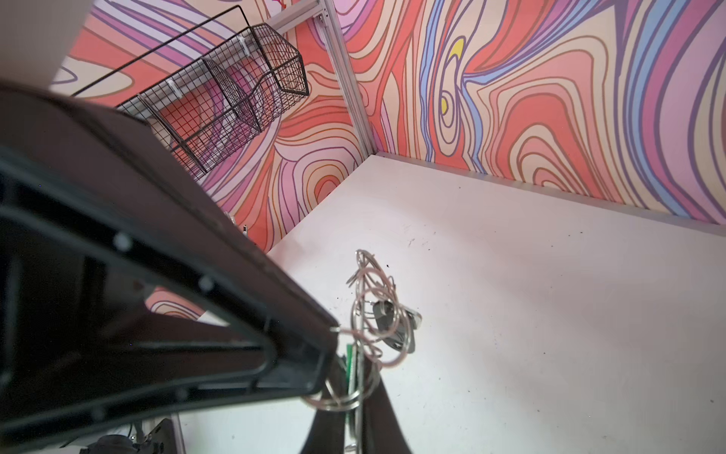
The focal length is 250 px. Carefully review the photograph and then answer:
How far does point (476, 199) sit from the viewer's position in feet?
1.731

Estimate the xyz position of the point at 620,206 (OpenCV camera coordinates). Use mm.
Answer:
(449, -32, 421)

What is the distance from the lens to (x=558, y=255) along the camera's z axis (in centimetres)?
39.5

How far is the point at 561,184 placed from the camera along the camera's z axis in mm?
481

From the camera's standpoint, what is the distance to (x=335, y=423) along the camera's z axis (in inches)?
2.54

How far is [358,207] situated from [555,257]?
0.406 m

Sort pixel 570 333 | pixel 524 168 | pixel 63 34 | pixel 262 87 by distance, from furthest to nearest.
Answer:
1. pixel 262 87
2. pixel 524 168
3. pixel 570 333
4. pixel 63 34

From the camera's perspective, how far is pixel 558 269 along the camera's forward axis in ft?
1.252

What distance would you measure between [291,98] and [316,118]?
3.52 inches

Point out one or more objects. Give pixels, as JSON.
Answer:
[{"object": "black key", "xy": [387, 315]}]

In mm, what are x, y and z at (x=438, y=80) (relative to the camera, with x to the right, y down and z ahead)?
(184, -286, 532)

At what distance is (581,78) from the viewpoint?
37.1 cm

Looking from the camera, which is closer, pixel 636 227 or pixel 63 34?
pixel 63 34

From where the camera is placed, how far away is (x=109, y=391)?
57mm

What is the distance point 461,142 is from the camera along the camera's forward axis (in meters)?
0.583

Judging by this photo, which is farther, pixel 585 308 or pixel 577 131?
pixel 577 131

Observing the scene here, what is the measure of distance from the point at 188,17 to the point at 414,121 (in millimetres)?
502

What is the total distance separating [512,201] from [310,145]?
0.505m
